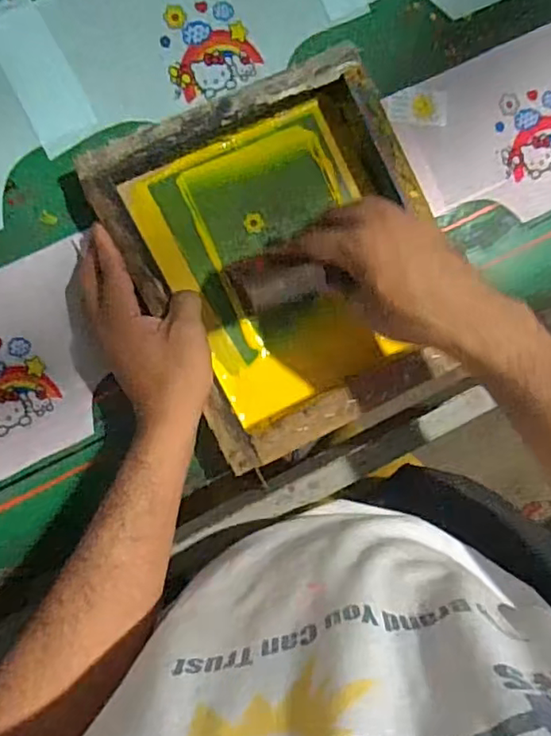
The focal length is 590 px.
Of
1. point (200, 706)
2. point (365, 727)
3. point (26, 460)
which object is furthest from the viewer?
point (26, 460)

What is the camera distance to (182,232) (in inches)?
19.84

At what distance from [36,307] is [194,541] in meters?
0.239

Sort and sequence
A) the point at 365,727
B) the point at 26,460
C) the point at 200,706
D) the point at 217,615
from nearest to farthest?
1. the point at 365,727
2. the point at 200,706
3. the point at 217,615
4. the point at 26,460

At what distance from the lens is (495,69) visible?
0.531 m

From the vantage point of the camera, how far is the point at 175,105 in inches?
19.48

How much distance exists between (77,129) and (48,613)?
36.9 cm

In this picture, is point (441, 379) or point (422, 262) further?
point (441, 379)

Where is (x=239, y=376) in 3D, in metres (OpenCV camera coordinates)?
(-0.031, 0.007, 0.507)

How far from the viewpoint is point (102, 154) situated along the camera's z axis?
17.70 inches

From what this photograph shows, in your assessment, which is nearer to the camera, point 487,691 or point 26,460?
point 487,691

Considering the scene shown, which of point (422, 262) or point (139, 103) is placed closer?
point (422, 262)

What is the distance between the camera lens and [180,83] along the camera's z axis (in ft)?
1.621

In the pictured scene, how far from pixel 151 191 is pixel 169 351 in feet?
0.528

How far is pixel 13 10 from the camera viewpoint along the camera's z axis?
18.72 inches

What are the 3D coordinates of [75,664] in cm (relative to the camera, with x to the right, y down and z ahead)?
(-12.1, 17.9, 35.4)

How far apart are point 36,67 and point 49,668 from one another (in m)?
0.444

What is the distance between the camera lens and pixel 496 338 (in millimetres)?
360

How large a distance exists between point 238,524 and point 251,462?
0.078 metres

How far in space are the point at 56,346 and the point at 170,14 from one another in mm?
293

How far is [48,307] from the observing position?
0.486 metres

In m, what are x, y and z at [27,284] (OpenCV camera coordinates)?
(-0.205, -0.069, 0.485)

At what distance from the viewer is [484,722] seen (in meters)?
0.223
